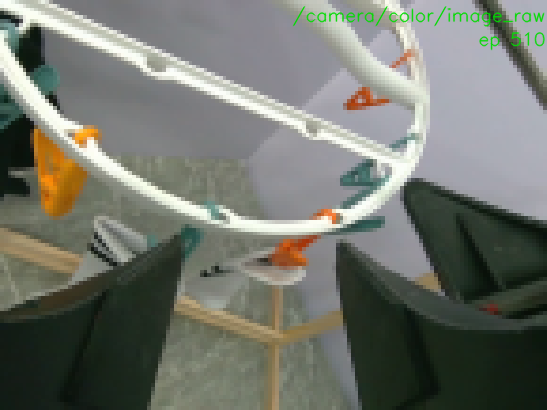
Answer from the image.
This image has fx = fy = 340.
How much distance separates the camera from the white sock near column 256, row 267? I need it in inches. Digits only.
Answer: 10.0
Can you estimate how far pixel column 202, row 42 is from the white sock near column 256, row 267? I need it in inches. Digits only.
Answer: 16.5
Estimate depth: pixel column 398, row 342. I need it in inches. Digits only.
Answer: 3.0
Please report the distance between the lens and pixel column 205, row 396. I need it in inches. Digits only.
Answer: 21.0
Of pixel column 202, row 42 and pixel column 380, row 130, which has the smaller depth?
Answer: pixel column 202, row 42
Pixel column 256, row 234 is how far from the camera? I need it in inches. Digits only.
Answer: 7.6
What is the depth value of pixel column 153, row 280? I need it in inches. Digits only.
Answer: 4.5
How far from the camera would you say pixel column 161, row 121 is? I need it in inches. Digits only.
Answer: 25.2
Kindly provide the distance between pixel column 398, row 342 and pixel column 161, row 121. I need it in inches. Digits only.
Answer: 25.4
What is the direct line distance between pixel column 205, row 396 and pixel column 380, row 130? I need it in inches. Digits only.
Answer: 22.8
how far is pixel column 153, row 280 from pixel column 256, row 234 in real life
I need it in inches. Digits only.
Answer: 3.4
